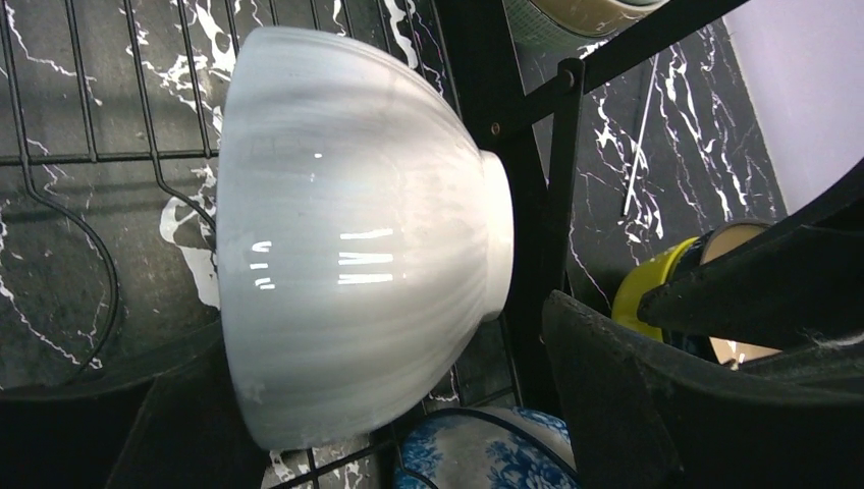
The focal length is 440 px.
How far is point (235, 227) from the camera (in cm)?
7.5
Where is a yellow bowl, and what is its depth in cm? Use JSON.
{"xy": [649, 272], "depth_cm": 26.3}
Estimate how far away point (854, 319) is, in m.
0.160
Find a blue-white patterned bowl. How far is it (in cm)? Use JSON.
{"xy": [466, 452], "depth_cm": 19.3}
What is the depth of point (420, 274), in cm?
8.9
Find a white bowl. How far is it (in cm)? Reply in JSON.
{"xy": [364, 236], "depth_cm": 8.2}
